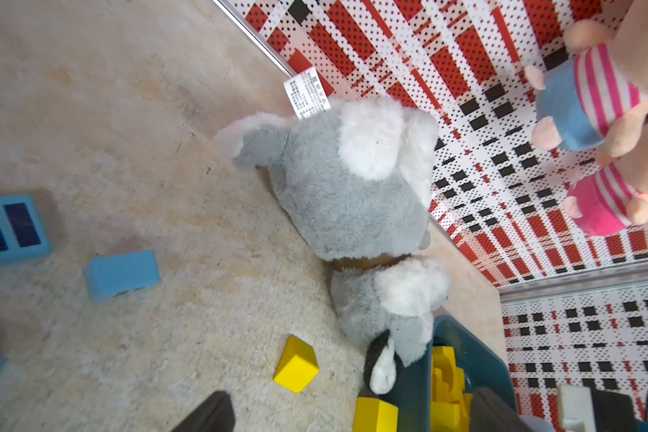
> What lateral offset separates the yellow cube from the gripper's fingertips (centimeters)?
Close to 2.4 centimetres to the right.
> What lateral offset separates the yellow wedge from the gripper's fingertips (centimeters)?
Close to 4.4 centimetres to the left.
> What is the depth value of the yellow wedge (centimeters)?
It's about 23.0 centimetres away.
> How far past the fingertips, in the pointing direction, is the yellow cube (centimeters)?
Still 10.3 centimetres.
